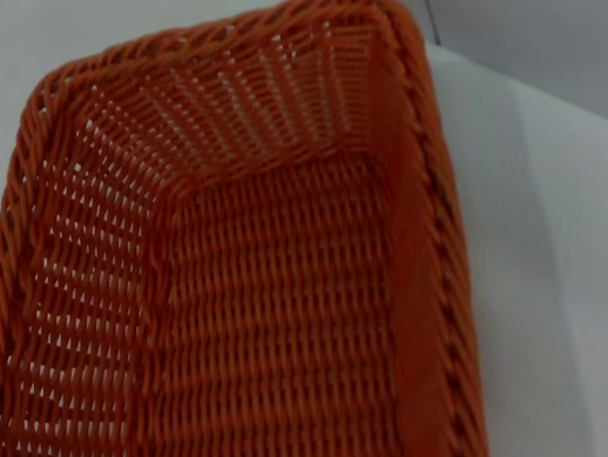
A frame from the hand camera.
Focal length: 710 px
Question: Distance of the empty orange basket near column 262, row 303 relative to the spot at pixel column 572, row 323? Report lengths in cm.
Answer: 15.8

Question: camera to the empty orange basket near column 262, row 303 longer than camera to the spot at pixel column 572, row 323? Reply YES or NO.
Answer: YES.

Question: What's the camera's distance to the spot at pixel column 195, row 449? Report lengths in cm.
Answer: 35.8

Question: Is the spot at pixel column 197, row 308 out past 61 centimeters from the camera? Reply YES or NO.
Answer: NO.

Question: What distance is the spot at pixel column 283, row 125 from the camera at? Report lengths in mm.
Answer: 390

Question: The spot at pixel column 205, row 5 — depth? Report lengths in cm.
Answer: 49.6

